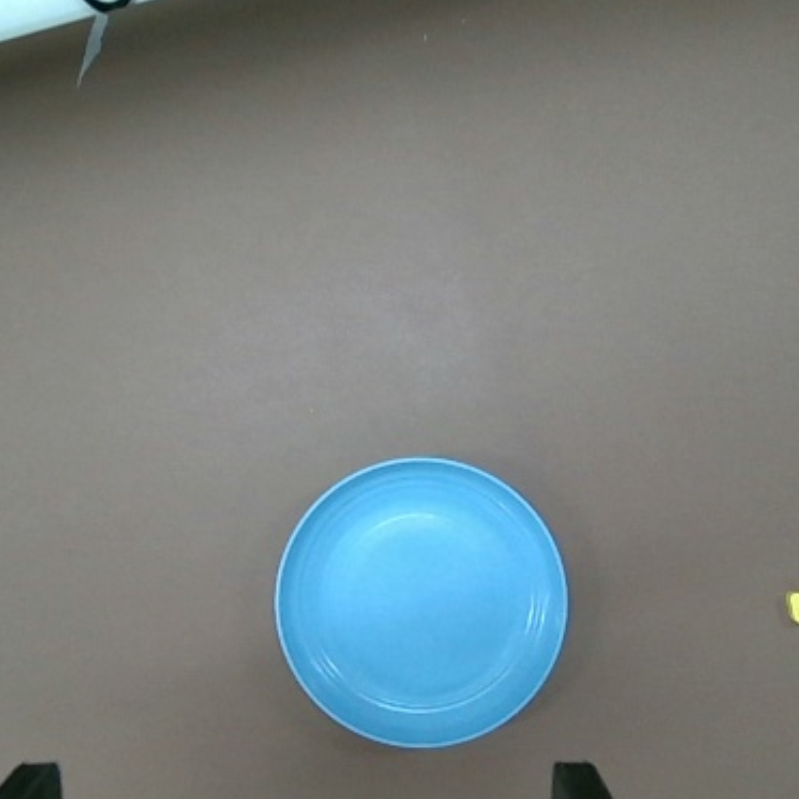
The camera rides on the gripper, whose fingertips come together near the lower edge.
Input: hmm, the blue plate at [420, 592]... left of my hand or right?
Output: Confirmed: right.
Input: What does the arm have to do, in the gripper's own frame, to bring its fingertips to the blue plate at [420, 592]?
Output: It's 5.0 centimeters right, 6.0 centimeters down and 40.8 centimeters forward in the gripper's frame.
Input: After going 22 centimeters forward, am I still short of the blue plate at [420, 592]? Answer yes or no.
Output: Yes.
